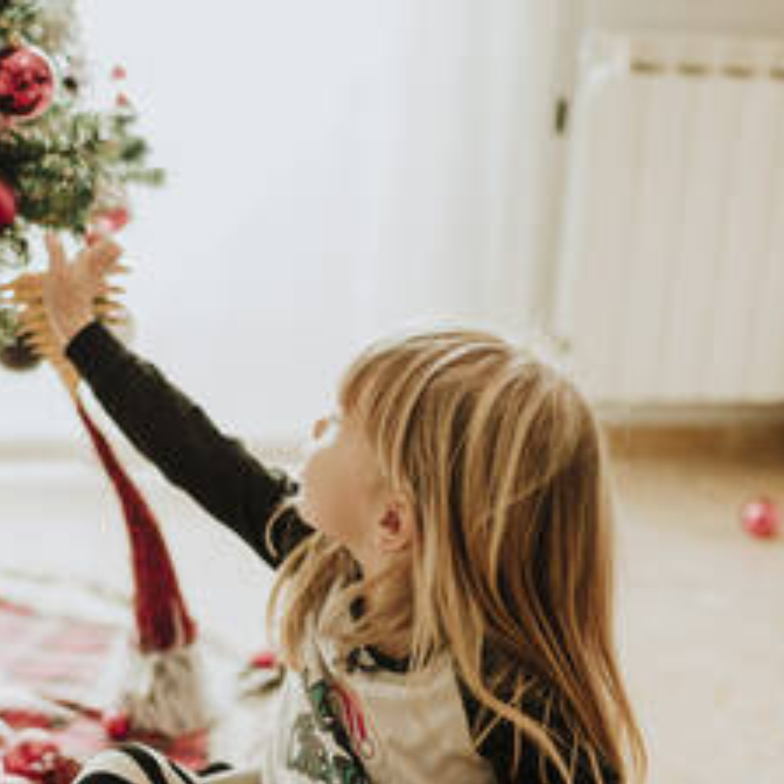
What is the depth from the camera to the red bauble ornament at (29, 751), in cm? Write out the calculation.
Opposite edges: (2, 754), (63, 754)
True span across the line of sight ≈ 5.4 cm
Apparent span = 63 - 2 = 61 px
Focal length ≈ 1570 px
Depth = focal length * true span / apparent span = 1570 * 5.4 / 61 = 139.0 cm
